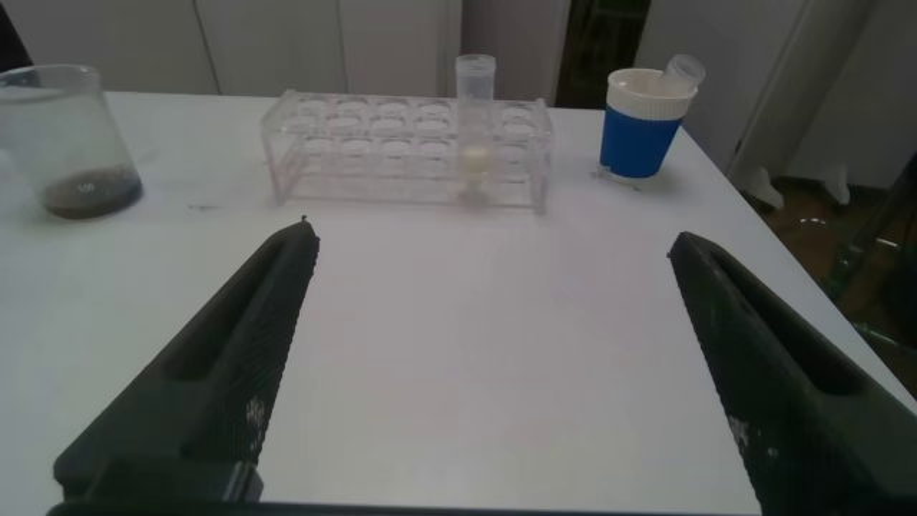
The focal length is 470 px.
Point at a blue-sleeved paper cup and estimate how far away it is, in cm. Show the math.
Location: (645, 112)
Endpoints: (610, 172), (659, 70)
Apparent span = √((659 − 610)² + (172 − 70)²) = 113 px
Physical span ≈ 10.4 cm
Depth = focal length × physical span / apparent span = 470 × 10.4 / 113 = 43.3 cm
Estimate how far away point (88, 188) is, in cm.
37.6
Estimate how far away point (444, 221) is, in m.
0.399
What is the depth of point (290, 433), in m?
0.248
